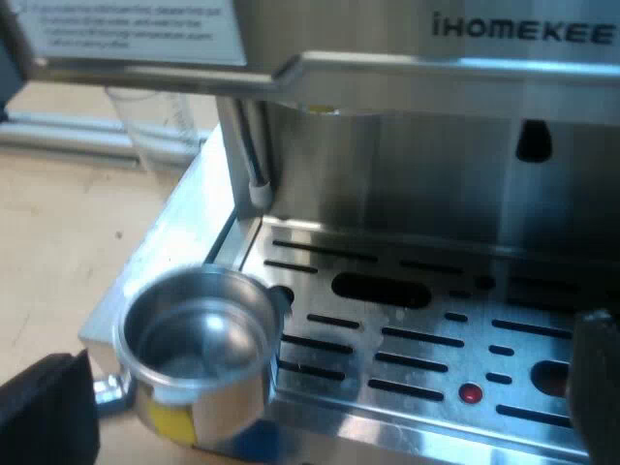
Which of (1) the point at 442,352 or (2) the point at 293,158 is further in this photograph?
(2) the point at 293,158

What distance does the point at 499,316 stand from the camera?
0.309m

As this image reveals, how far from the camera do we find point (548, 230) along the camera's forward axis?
321 millimetres

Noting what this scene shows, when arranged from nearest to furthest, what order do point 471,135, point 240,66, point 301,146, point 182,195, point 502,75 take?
point 502,75, point 240,66, point 471,135, point 301,146, point 182,195

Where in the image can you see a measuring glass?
(145, 126)

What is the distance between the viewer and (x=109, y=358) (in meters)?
0.352

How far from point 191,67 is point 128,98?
237mm

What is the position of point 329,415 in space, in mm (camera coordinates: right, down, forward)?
(5, 83, 286)

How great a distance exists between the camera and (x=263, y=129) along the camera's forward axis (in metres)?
0.324

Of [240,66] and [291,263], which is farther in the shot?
[291,263]

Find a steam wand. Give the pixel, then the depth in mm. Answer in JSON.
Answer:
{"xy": [254, 156], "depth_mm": 336}

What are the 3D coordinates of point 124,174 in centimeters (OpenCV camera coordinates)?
(-16.8, -5.9, 51.5)

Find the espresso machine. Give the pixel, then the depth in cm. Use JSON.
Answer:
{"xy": [417, 166], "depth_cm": 31.5}

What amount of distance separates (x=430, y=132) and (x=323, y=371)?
133mm

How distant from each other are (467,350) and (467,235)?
7.3cm

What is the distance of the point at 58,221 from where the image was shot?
48.5cm

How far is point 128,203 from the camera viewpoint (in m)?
0.489

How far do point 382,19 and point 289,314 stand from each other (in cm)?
20.5

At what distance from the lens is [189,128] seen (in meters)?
0.426

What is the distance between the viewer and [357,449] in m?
0.282
